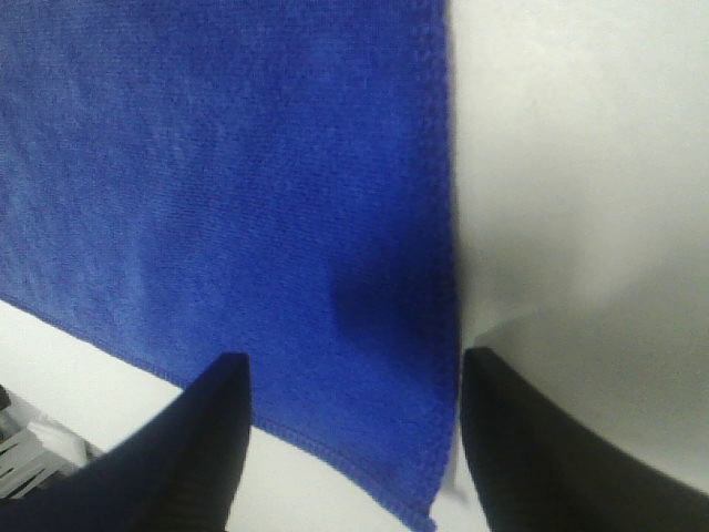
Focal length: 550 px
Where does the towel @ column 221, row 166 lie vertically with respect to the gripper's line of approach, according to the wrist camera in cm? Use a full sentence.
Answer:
In the tool frame, the up-or-down offset from the tool line to the towel @ column 221, row 166 is 4.5 cm up.
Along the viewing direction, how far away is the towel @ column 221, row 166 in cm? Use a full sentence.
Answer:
The depth at the towel @ column 221, row 166 is 12.3 cm.
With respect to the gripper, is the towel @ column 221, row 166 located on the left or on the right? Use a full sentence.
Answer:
In the photo, the towel @ column 221, row 166 is found to the left of the gripper.
